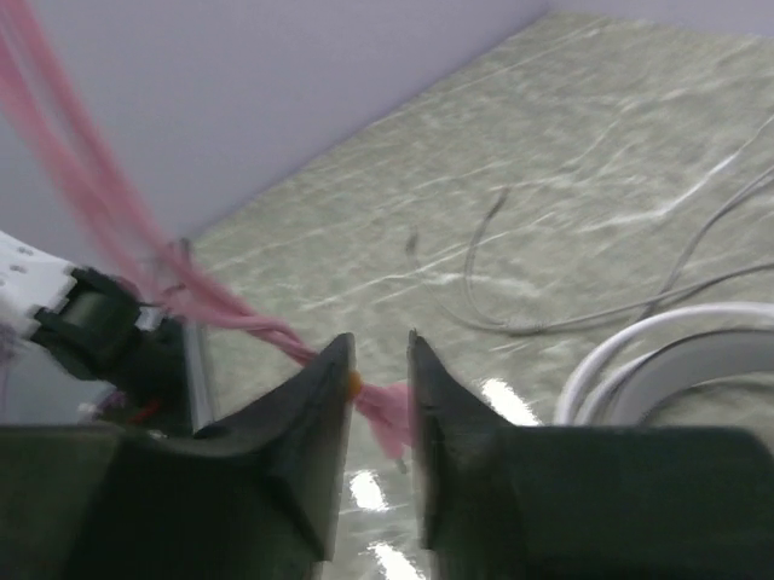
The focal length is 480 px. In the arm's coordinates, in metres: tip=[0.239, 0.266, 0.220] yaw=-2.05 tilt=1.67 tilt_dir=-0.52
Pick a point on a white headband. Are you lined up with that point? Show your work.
White headband: pixel (677, 344)
Where the gripper would land, going straight down: (526, 550)
Error right in the image ≈ 0.119 m
Error up in the image ≈ 0.086 m
Image right, in the arm's axes = (cos(yaw), sin(yaw)) = (cos(-2.05), sin(-2.05)) = (-0.461, -0.887)
Image up, in the arm's axes = (-sin(yaw), cos(yaw)) = (0.887, -0.461)
Move = error right × image right + error up × image up = 0.119 × (-0.461, -0.887) + 0.086 × (0.887, -0.461) = (0.021, -0.145) m
New position = tip + move = (0.239, 0.266) + (0.021, -0.145) = (0.260, 0.121) m
Distance to move = √(0.021² + (-0.145)²) = 0.147 m
Lined up (within 0.02 m)? 0.147 ≥ 0.02, so no
